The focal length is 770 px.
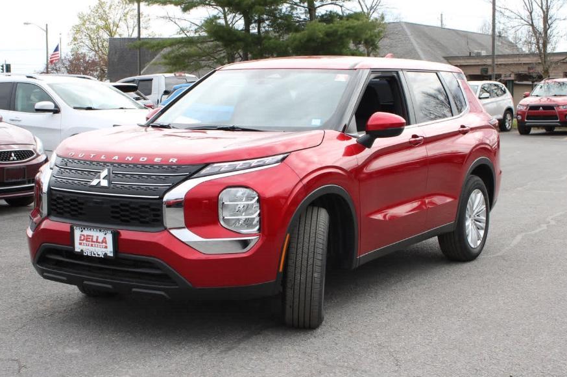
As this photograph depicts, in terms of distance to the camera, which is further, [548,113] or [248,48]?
[248,48]

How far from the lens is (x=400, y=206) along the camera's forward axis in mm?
5663

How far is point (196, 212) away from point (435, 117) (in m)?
2.81

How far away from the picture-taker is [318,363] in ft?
13.8

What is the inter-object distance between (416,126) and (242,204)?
216 cm

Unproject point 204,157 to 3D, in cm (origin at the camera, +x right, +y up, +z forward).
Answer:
(-45, 18, 435)

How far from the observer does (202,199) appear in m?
4.25

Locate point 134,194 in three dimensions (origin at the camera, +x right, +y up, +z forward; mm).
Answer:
(-836, -35, 4321)

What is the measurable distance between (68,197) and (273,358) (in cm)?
153

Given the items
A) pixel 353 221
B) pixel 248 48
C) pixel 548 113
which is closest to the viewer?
pixel 353 221

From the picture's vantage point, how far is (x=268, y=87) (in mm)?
5605

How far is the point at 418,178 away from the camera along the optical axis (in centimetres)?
587

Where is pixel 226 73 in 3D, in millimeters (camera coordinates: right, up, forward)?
(-452, 907, 6081)

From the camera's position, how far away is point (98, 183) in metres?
4.43

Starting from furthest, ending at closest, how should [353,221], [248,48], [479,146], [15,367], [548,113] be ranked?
[248,48] > [548,113] > [479,146] > [353,221] > [15,367]

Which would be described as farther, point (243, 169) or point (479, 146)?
point (479, 146)

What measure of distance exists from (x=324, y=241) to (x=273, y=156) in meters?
0.60

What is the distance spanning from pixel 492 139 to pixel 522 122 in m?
19.9

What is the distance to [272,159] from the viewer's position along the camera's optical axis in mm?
4512

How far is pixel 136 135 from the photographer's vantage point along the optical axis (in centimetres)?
506

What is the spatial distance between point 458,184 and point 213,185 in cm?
289

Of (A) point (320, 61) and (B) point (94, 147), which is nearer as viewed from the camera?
(B) point (94, 147)

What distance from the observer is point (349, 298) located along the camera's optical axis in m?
5.60
